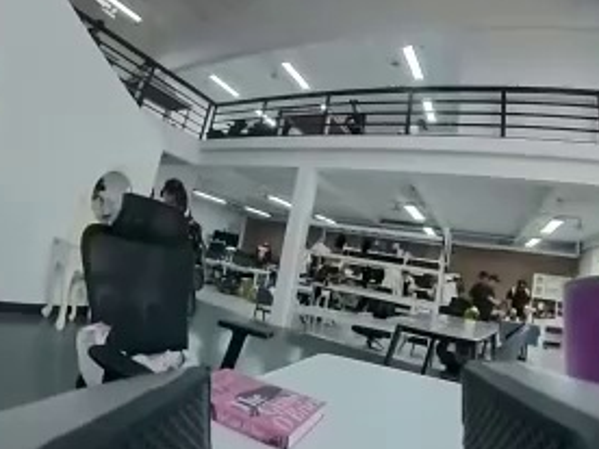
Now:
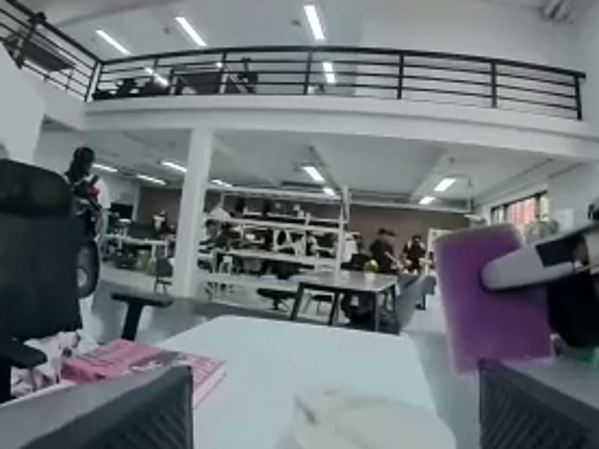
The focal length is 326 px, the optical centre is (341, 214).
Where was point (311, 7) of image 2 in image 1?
[409, 48]
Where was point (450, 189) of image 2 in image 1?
[557, 232]
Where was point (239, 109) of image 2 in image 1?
[343, 149]
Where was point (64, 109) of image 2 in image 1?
[180, 146]
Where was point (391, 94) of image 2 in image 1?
[494, 132]
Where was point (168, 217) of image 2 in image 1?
[271, 248]
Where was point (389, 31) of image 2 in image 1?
[489, 68]
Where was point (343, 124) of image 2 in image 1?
[445, 164]
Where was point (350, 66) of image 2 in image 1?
[451, 105]
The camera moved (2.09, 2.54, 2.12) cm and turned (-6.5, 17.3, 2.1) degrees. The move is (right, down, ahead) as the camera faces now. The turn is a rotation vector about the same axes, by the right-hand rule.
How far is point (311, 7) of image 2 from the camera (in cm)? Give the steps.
In image 1: (409, 48)
Lens distortion: too large to triangulate
Estimated depth ≈ 579.5 cm
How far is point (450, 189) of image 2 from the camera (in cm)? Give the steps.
In image 1: (557, 232)
Lens distortion: too large to triangulate
Estimated depth ≈ 640.4 cm
